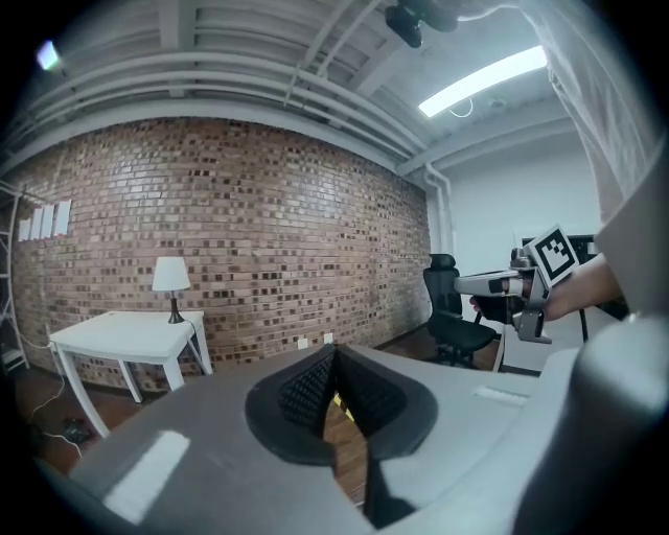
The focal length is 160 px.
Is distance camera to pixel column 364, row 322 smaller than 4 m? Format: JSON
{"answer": true}
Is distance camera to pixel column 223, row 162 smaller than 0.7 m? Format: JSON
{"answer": false}
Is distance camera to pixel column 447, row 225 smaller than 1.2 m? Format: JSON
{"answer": false}
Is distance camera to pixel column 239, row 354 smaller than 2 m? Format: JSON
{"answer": true}
